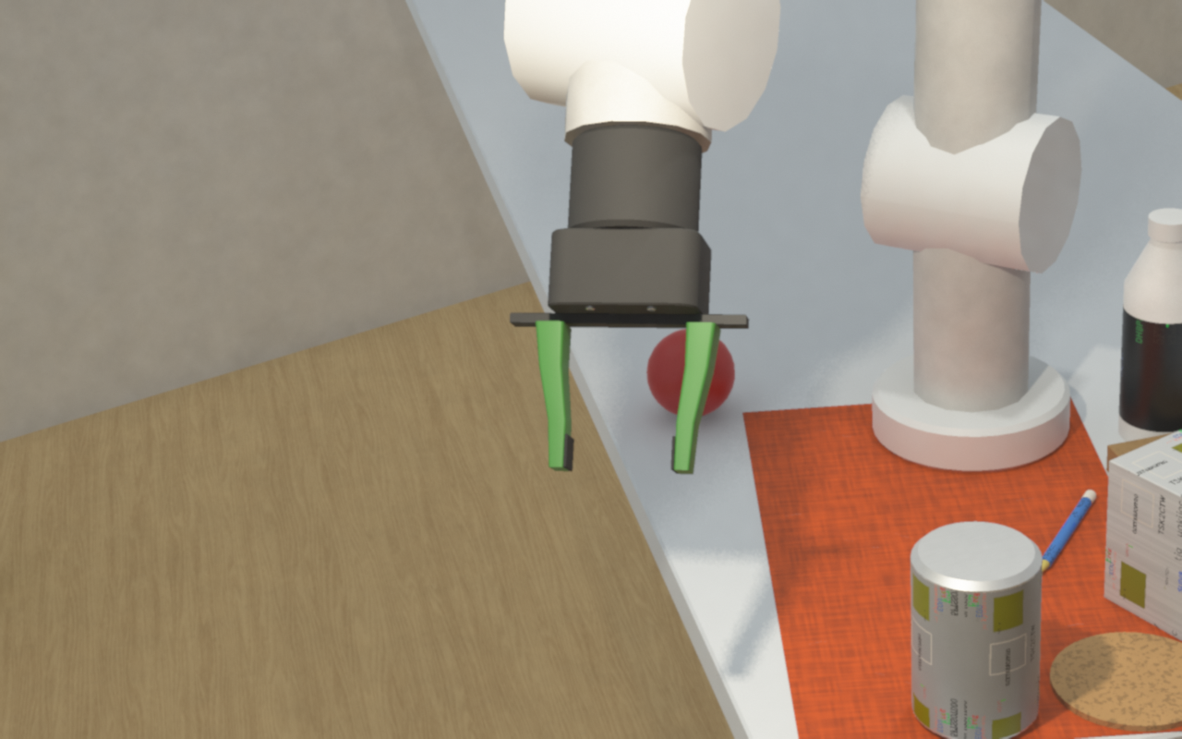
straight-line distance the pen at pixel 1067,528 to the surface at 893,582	0.4 feet
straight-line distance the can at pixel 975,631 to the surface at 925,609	0.1 feet
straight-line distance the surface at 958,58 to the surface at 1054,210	0.4 feet
